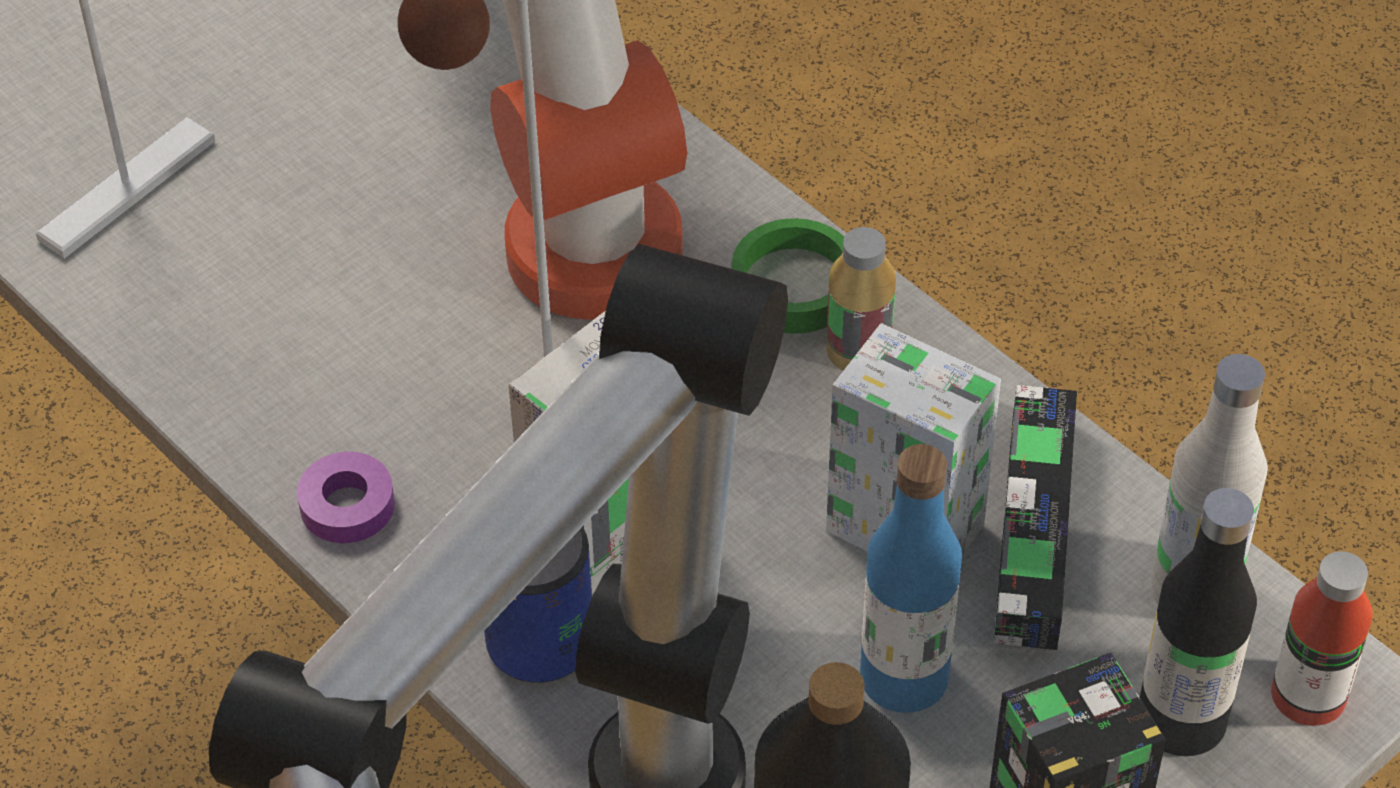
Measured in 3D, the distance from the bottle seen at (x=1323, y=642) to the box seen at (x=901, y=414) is 0.31 m.
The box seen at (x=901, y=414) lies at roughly 1.86 m from the camera.
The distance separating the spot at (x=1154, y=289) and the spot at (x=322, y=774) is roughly 1.92 m.
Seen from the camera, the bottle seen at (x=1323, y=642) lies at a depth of 1.82 m.
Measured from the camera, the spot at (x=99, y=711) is 2.94 m away.
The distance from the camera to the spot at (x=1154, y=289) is 3.29 m.
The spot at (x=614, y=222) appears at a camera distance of 2.09 m.
